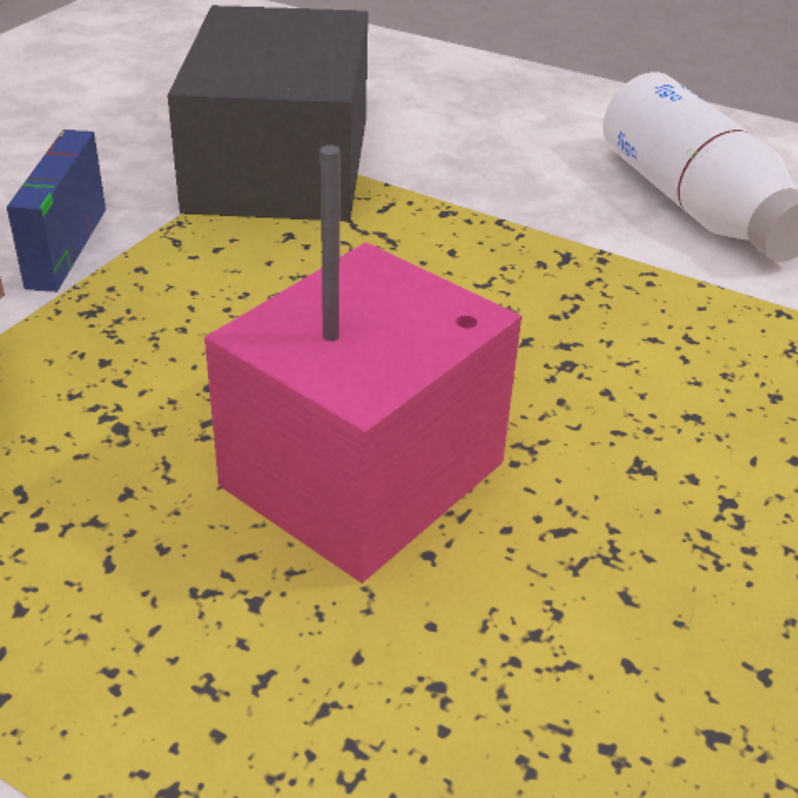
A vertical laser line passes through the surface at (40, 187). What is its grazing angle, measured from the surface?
89 deg
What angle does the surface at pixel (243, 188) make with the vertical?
0 deg
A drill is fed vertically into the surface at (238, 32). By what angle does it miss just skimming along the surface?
90 deg
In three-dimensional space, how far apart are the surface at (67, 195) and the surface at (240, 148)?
8.3 cm
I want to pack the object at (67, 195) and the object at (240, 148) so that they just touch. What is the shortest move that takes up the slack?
3.7 cm
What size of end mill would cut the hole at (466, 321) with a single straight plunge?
0.7 cm
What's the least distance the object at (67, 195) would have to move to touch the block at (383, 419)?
14.2 cm
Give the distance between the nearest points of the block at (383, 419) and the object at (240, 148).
12.5 cm
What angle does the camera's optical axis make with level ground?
39 deg
